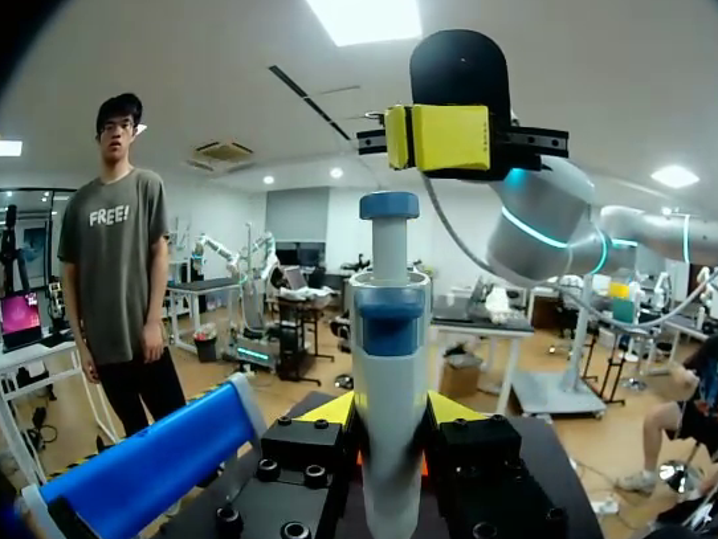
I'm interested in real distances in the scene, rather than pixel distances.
What's the length of the vector from the spot at (x=359, y=113) to the spot at (x=598, y=343)? Reply in plain English. -> I get 4.89m.
Looking at this photo, what's the depth of the spot at (x=289, y=123)? Reply in plain English. -> Close to 2.86m.
Please determine how far apart the spot at (x=211, y=129) and the spot at (x=600, y=360) are. Reply in plain English. -> Estimated: 5.78m.
Please tell me the depth of the spot at (x=598, y=343) as seen from the camera. Reply in plain English. -> It's roughly 3.28m from the lens.
How far is the spot at (x=277, y=126) from where the picture was taken? Reply in plain English. -> About 2.91m from the camera.
